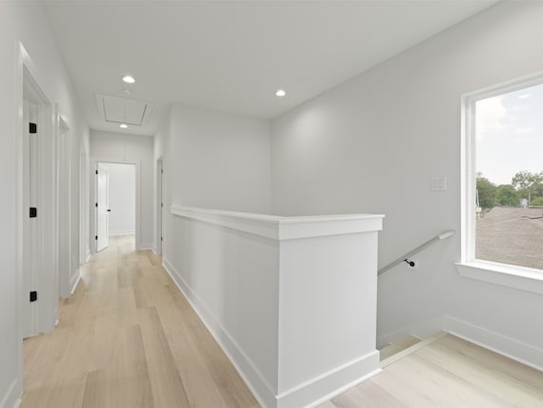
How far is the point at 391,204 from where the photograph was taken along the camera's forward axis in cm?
281

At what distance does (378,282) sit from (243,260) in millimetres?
1882

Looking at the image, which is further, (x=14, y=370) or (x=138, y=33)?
(x=138, y=33)

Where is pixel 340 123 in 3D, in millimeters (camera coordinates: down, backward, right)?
(-1025, -3458, 868)

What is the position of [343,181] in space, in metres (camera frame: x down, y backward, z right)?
(-0.29, -3.41, 0.89)

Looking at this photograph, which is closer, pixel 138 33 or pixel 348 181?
pixel 138 33

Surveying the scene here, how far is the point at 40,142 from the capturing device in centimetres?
216

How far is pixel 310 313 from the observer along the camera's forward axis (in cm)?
153

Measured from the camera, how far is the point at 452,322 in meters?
2.31

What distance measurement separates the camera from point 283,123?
4.57m

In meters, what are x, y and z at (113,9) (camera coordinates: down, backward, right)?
(-1.50, -1.99, -1.22)

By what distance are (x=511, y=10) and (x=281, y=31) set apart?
1.67 metres

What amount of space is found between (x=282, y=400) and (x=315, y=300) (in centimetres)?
53

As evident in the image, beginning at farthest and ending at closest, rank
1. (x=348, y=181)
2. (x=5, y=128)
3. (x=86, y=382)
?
(x=348, y=181) → (x=86, y=382) → (x=5, y=128)

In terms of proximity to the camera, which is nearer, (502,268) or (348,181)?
(502,268)

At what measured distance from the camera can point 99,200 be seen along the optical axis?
5645 millimetres

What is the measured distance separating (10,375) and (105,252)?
15.5ft

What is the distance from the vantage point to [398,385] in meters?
1.68

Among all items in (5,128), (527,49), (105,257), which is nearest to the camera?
(5,128)

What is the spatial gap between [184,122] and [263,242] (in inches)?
124

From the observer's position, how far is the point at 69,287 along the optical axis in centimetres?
297

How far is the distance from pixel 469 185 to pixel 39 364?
3529 mm

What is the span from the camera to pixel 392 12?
7.06ft
